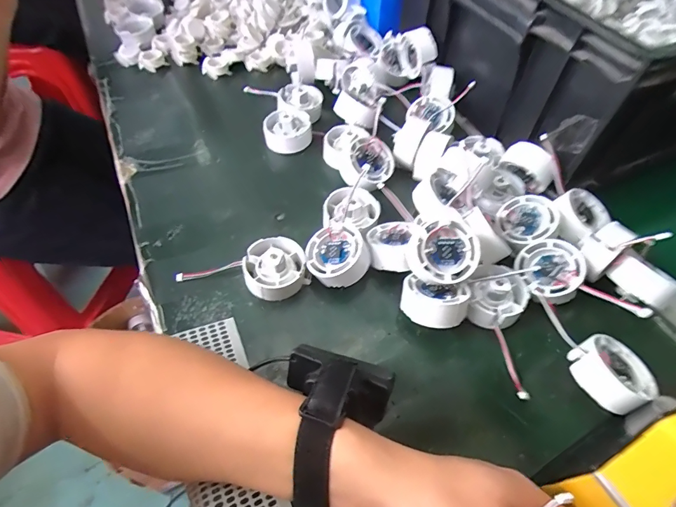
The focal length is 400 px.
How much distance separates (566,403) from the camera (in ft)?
1.025

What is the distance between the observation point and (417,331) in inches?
13.86

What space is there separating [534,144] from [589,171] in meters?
0.092

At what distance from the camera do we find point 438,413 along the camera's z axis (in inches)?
12.09

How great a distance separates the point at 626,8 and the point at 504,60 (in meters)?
0.266

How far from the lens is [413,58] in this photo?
51.7 cm

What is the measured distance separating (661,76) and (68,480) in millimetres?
1237

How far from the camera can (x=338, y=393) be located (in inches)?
9.31

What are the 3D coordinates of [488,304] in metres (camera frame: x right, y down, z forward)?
(0.131, 0.045, 0.352)

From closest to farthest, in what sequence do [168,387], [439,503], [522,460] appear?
[439,503], [168,387], [522,460]

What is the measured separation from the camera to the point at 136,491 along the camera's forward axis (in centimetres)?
92.2

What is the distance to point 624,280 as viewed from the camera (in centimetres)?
36.7

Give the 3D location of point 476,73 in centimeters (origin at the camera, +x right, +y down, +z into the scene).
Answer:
(17.4, -22.7, 51.0)

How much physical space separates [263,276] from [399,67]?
371 mm

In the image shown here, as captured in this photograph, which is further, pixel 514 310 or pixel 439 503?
pixel 514 310

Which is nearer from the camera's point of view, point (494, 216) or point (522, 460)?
point (522, 460)

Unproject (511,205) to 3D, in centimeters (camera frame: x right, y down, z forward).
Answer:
(17.3, -4.8, 40.4)

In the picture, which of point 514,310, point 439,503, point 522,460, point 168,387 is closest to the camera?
point 439,503

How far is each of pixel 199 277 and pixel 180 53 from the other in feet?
1.294

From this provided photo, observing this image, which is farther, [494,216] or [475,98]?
[475,98]

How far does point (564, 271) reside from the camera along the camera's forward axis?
0.354m

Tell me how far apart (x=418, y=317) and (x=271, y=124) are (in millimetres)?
297

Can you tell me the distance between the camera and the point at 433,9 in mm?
508
